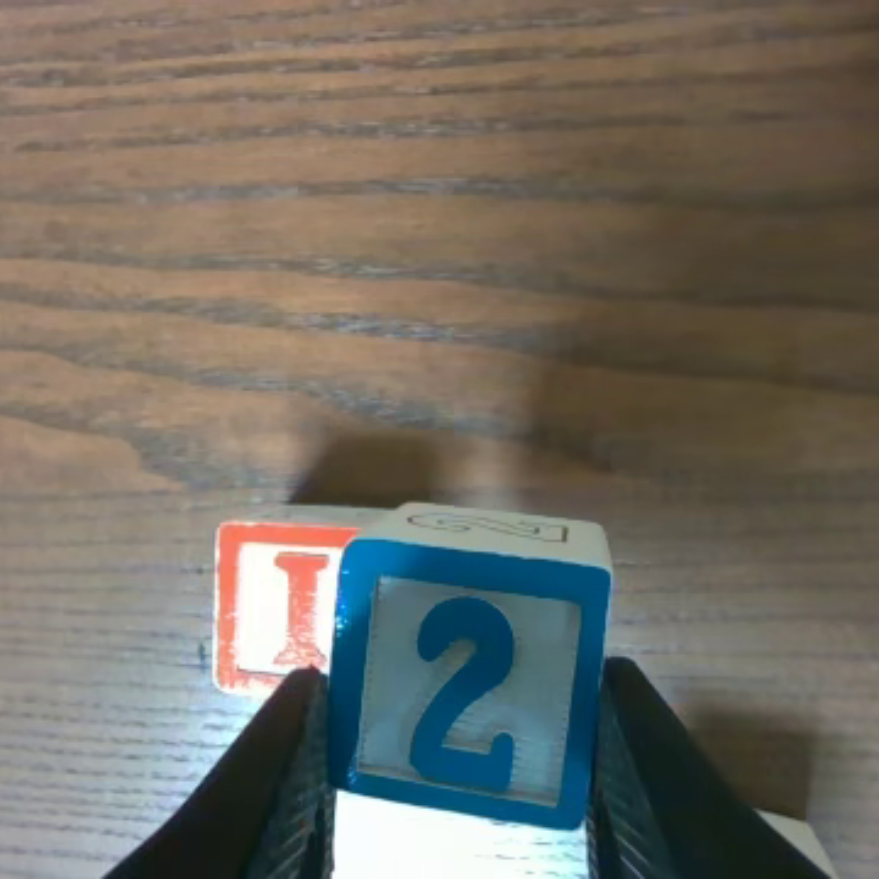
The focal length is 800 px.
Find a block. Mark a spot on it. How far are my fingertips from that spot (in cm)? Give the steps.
Where the fingertips would meet: at (445, 727), depth ≈ 9.5 cm
Block: at (472, 599), depth ≈ 8.2 cm
Ahead = object depth - fingertip depth = 8.2 - 9.5 = -1.3 cm
Right of the fingertips ≈ 0.3 cm
Down from the fingertips ≈ -1.8 cm
Distance = √(ahead² + right² + down²) = √((-1.3)² + 0.3² + (-1.8)²) = 2.2 cm
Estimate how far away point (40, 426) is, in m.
0.17
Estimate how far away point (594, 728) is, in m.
0.08
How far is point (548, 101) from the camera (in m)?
0.15
